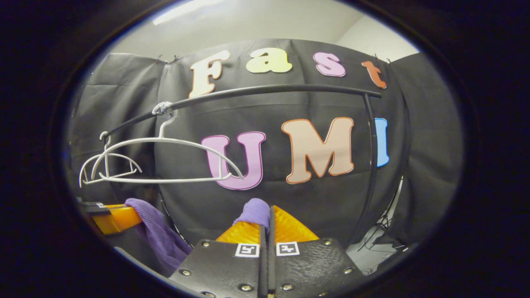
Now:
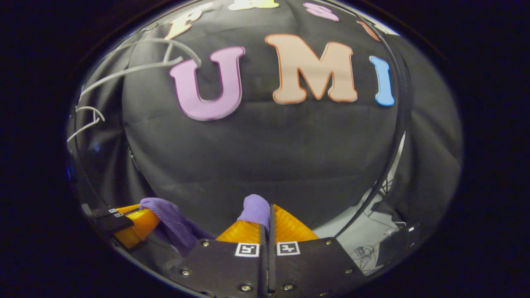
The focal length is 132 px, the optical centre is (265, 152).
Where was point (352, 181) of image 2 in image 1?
[348, 230]
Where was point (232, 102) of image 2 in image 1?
[255, 180]
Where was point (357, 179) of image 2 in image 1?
[353, 228]
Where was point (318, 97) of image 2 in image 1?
[320, 175]
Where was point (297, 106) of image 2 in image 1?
[304, 183]
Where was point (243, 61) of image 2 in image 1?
[264, 145]
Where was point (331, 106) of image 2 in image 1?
[331, 178]
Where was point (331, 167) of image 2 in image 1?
[329, 223]
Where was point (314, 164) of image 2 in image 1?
[315, 222]
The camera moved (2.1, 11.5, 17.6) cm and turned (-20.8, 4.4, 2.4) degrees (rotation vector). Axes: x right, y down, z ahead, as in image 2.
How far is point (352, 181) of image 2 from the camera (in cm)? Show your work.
Same point in image 1: (348, 230)
Lens distortion: too large to triangulate
Depth ≈ 58.0 cm
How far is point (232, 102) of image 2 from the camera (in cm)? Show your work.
Same point in image 1: (255, 180)
Lens distortion: too large to triangulate
Depth ≈ 39.5 cm
